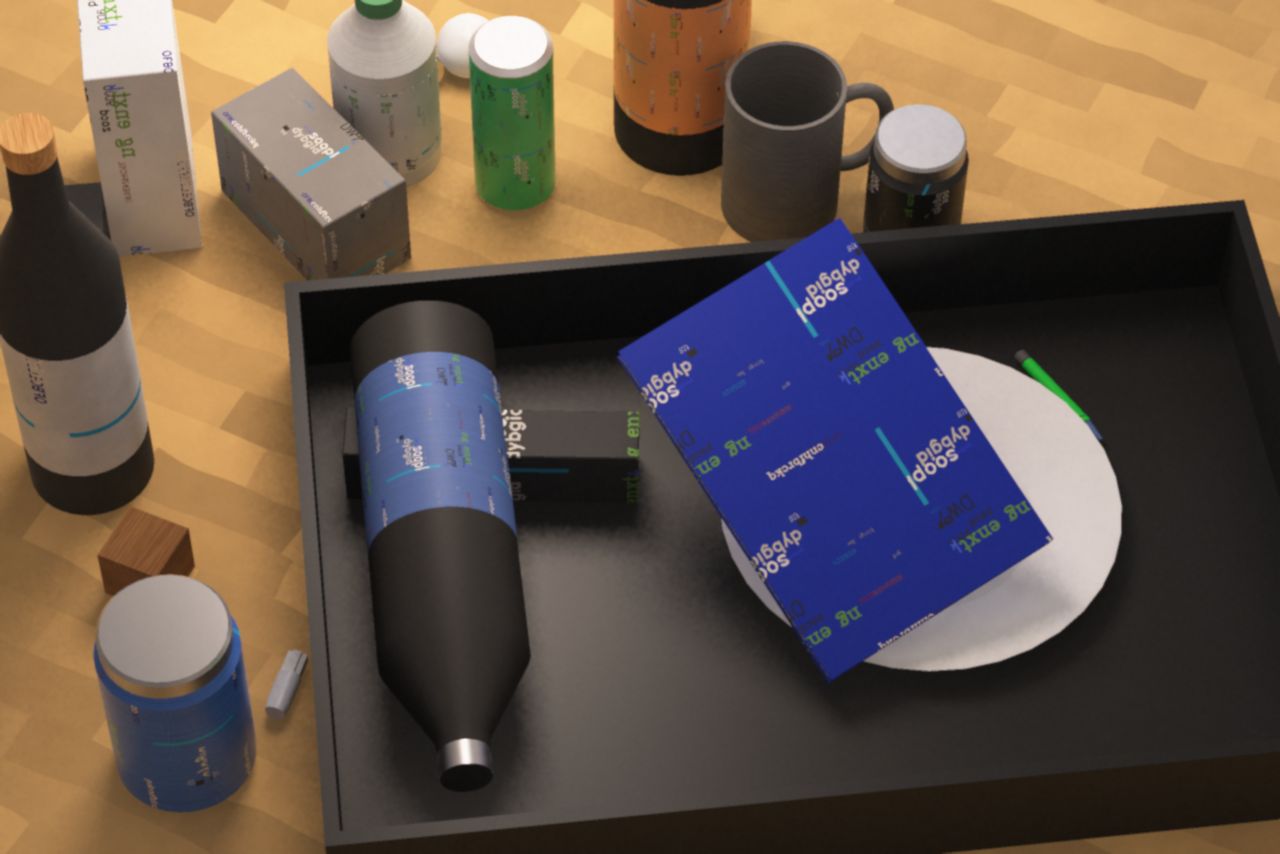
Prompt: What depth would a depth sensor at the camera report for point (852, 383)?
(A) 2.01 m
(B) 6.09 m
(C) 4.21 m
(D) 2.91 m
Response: A

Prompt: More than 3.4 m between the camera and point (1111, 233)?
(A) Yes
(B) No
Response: B

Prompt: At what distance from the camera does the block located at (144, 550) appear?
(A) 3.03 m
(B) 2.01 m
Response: B

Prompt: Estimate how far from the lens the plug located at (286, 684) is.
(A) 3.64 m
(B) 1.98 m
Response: B

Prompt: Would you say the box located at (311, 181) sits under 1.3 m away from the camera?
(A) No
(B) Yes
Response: A

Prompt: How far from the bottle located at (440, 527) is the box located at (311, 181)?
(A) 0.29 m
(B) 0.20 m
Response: A

